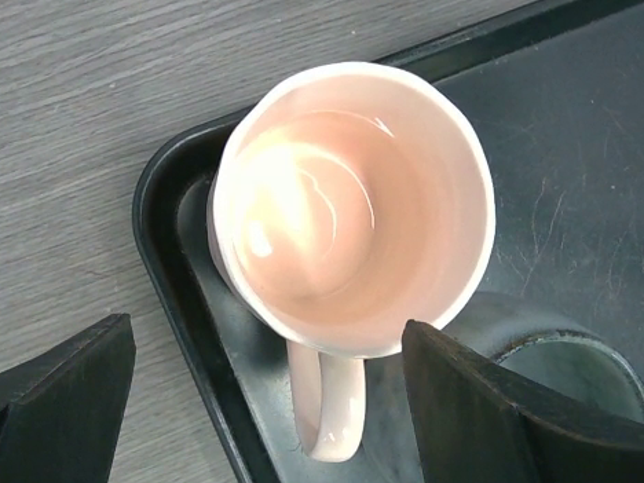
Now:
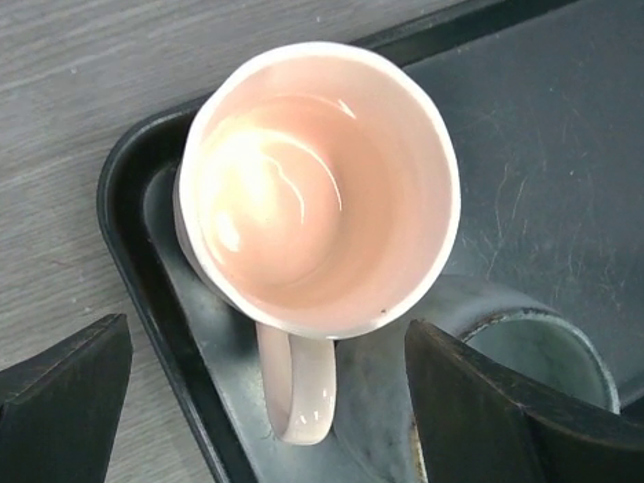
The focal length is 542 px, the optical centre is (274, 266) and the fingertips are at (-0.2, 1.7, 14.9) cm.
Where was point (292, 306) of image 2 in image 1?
[321, 321]
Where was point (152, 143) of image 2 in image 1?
[187, 157]
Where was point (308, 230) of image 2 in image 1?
[341, 243]
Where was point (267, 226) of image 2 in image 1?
[299, 239]
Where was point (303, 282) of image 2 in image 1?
[333, 296]
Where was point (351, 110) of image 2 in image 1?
[385, 127]
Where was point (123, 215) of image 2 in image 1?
[157, 226]
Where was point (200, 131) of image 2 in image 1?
[235, 146]
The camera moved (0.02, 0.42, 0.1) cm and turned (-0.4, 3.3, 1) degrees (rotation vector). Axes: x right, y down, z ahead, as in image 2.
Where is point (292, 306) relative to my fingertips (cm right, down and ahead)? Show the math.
Match in image 1: (321, 321)
Lens distortion: small, but there's too little parallax to triangulate reliably
Estimated depth ≈ 19.2 cm
Right of the camera = (x − centre x) × depth / focal length = (292 − 274) × 19.2 / 542 = 0.6 cm
Down from the camera = (y − centre y) × depth / focal length = (306 − 266) × 19.2 / 542 = 1.4 cm
Offset = (right, down, depth) − fingertips = (0.6, 1.4, 19.2) − (-0.2, 1.7, 14.9) = (0.8, -0.3, 4.3) cm
If I closed now, would that point be between the fingertips? no
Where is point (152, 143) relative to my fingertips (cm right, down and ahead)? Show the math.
Match in image 1: (187, 157)
Lens distortion: small
Corrected for the turn = (187, 157) rotated by (0.4, -3.3, -1) degrees = (153, 154)
Disparity in y = 154 − 143 = 11 px
Pixels from centre = 154 − 266 = -112 px
Depth = (focal length × move down − pixels from centre × move ahead) / disparity = (542 × 0.42 − (-112) × 0.1) / 11 = (227.64 − (-11.2)) / 11 = 238.84 / 11 = 21.7 cm
Right of the camera = (x − centre x) × depth / focal length = (152 − 274) × 21.7 / 542 = -4.9 cm
Down from the camera = (y − centre y) × depth / focal length = (143 − 266) × 21.7 / 542 = -4.9 cm
Offset = (right, down, depth) − fingertips = (-4.9, -4.9, 21.7) − (-0.2, 1.7, 14.9) = (-4.7, -6.6, 6.8) cm
If I closed now, would that point be between the fingertips? no
